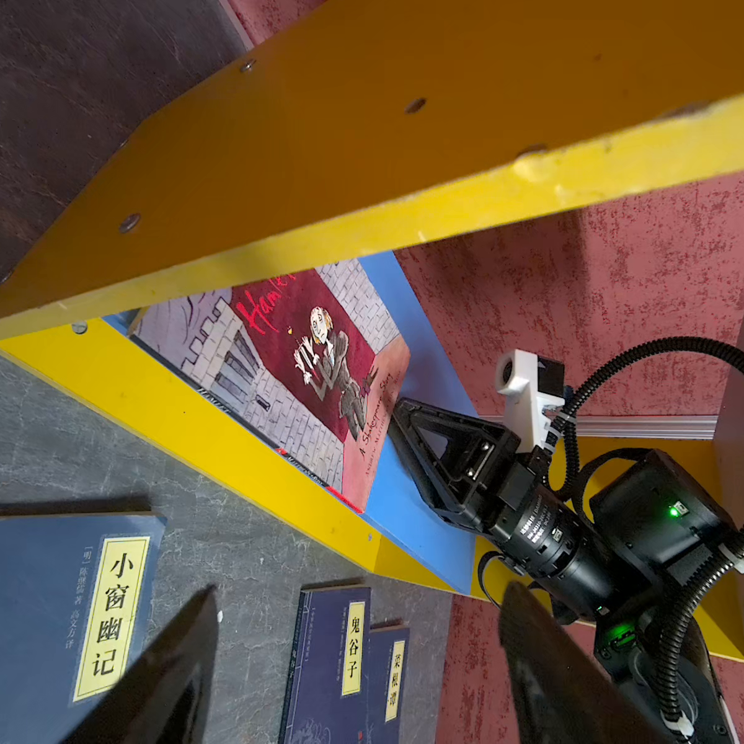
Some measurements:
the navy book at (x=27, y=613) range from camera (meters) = 0.25
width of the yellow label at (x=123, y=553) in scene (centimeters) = 3
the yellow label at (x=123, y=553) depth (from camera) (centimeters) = 29
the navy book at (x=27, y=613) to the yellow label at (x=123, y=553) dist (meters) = 0.06
